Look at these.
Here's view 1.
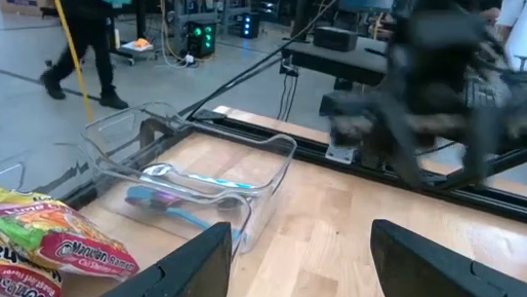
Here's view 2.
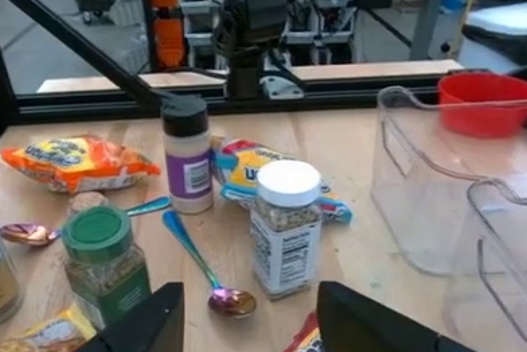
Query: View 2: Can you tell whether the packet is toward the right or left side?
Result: left
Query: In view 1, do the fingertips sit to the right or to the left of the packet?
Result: right
